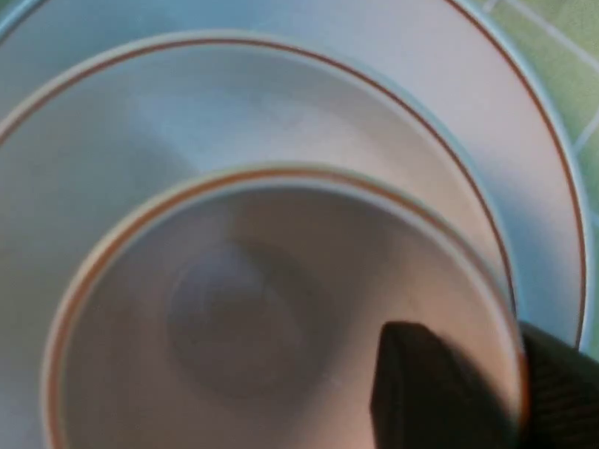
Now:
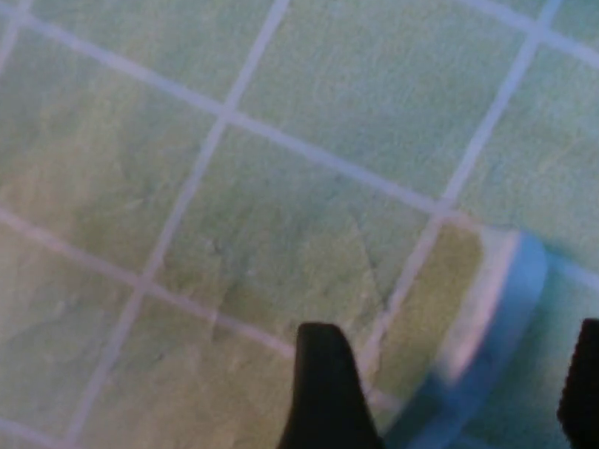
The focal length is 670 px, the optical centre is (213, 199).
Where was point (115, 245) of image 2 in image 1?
out of view
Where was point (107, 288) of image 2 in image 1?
out of view
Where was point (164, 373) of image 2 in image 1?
out of view
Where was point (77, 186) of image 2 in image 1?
out of view
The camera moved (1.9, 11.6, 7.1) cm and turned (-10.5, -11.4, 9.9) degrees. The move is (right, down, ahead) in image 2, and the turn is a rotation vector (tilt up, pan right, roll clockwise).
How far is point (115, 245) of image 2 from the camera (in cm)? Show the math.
Match in image 1: out of view, so can't triangulate
Depth by eye: about 13.6 cm
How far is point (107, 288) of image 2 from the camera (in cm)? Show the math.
Match in image 1: out of view, so can't triangulate
Depth by eye: about 13.7 cm
